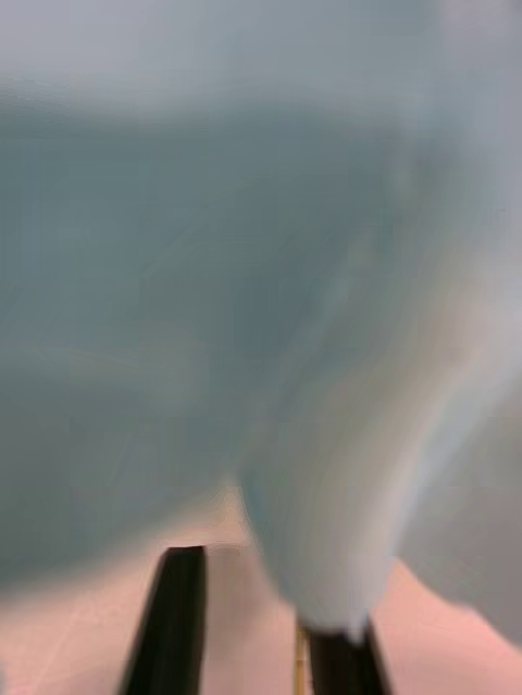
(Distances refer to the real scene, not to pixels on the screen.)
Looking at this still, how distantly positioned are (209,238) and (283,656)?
119 millimetres

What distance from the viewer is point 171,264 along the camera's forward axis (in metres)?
0.117

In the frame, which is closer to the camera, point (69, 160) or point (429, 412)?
point (69, 160)

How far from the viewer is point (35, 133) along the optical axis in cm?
10.8

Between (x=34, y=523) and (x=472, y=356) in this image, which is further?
(x=472, y=356)

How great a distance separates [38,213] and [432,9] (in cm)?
12.8

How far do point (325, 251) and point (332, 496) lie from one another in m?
0.070

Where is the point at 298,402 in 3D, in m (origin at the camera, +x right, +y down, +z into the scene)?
(0.011, 0.016, 0.123)

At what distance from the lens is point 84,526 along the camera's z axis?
0.112 m

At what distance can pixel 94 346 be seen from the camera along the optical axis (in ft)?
0.371

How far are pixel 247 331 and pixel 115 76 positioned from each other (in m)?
0.077

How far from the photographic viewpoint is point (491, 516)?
0.128 metres

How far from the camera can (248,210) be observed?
0.120m

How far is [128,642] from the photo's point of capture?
114 mm

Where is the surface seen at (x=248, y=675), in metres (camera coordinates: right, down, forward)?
(-0.003, 0.090, 0.115)

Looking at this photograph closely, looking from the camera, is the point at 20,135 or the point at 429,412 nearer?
the point at 20,135

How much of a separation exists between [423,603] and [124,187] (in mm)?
146

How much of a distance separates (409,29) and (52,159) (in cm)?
10.9

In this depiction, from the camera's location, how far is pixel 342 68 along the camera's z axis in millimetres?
123

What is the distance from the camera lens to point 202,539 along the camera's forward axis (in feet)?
0.382

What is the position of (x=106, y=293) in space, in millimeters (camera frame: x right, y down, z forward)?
(-41, -14, 114)
